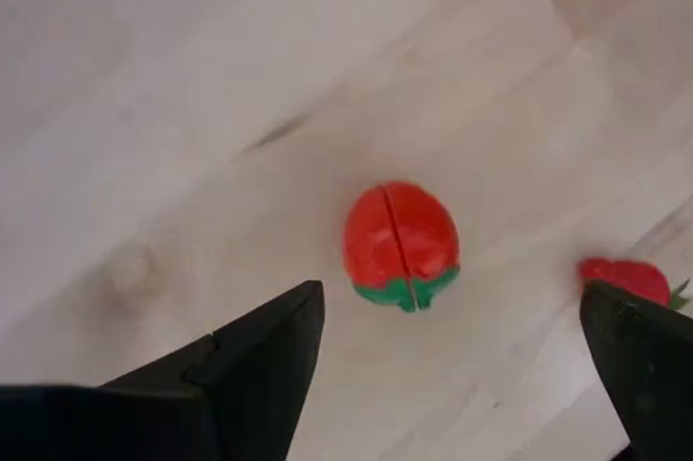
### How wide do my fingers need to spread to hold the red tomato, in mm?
approx. 39 mm

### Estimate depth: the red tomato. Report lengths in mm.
approx. 140 mm

